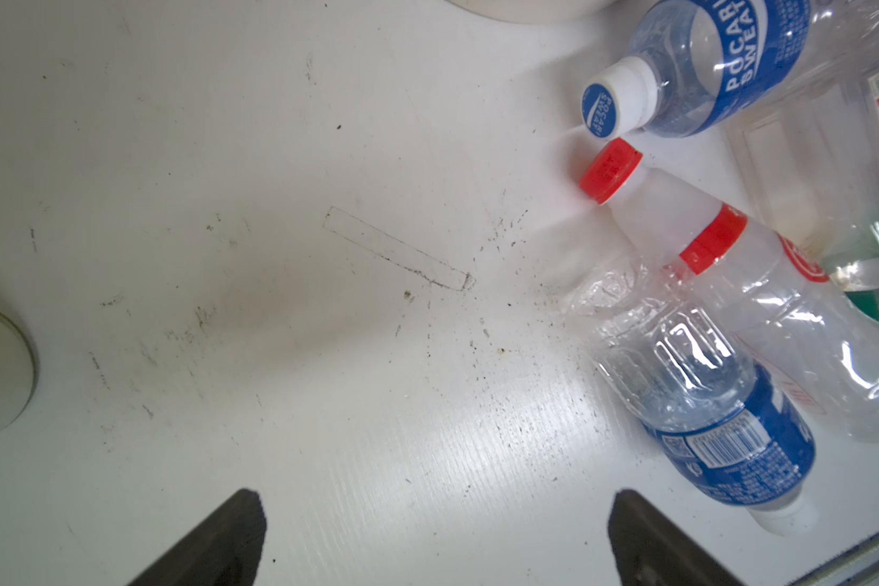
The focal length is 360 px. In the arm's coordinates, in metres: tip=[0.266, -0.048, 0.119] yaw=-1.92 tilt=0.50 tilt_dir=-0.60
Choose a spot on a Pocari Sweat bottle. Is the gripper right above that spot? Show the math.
Pocari Sweat bottle: pixel (731, 433)
Going straight down, the gripper lands at: (412, 406)
Offset right in the picture ≈ 0.141 m
Offset up in the picture ≈ -0.002 m
Picture right, in the arm's axes = (cos(yaw), sin(yaw)) = (cos(-1.92), sin(-1.92)) = (-0.342, -0.940)
Picture up, in the arm's axes = (-sin(yaw), cos(yaw)) = (0.940, -0.342)
Move = offset right × picture right + offset up × picture up = 0.141 × (-0.342, -0.940) + (-0.002) × (0.940, -0.342) = (-0.050, -0.132) m
Goal = tip + move = (0.266, -0.048) + (-0.050, -0.132) = (0.216, -0.180) m
Distance to move = √((-0.050)² + (-0.132)²) = 0.141 m
Lined up (within 0.02 m)? 0.141 ≥ 0.02, so no
